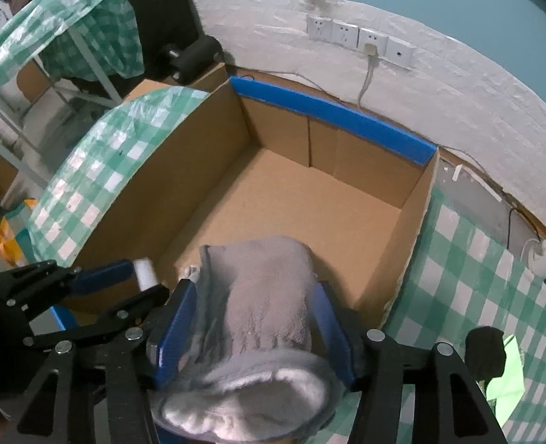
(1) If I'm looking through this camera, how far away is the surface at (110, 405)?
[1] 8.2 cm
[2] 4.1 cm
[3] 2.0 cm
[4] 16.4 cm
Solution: [2]
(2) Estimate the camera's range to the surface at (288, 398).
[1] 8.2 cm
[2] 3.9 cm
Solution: [1]
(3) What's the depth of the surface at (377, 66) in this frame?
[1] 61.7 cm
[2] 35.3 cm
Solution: [1]
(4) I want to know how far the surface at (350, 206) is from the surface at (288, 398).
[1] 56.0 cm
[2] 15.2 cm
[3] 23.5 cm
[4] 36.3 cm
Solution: [3]
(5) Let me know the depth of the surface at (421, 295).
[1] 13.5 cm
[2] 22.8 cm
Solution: [2]
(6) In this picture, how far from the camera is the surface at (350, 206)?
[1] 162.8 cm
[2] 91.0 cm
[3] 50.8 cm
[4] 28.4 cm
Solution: [4]
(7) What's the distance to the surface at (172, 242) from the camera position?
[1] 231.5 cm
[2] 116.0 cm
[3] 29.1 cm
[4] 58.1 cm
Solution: [3]
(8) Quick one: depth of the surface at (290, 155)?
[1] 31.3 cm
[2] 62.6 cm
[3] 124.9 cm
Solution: [1]
